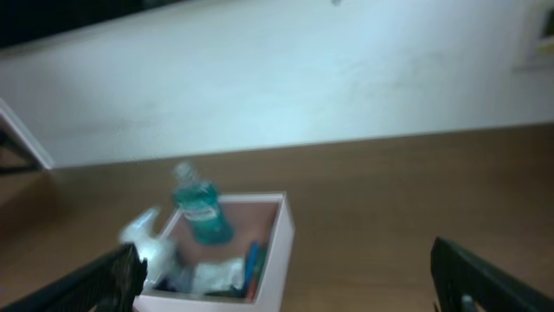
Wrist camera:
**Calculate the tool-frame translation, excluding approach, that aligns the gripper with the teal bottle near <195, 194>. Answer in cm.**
You'd move 13.2 centimeters to the left and 17.8 centimeters down.

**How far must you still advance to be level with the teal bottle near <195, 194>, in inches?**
Around 12.5 inches forward.

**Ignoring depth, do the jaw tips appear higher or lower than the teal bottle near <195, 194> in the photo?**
In the photo, the jaw tips appear lower than the teal bottle near <195, 194>.

